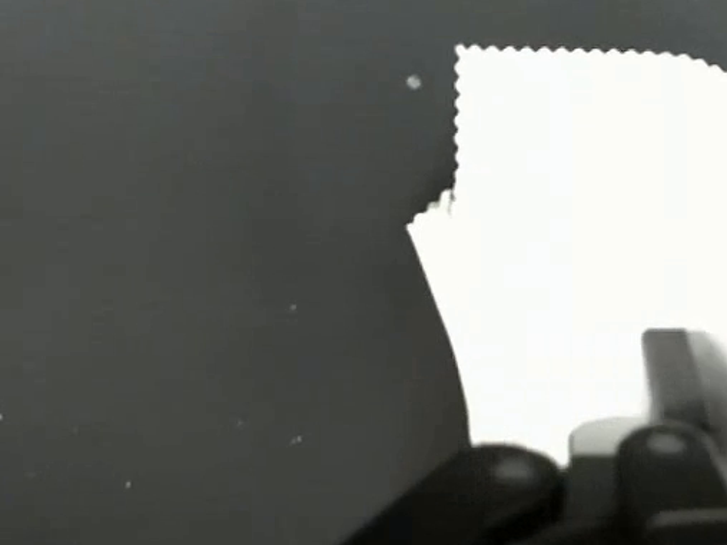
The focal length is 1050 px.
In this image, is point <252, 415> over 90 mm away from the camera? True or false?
True
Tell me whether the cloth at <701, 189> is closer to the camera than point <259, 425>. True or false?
True
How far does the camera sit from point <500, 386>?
194 mm
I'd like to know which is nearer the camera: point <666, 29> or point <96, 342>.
Point <666, 29>
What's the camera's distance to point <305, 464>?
228 mm
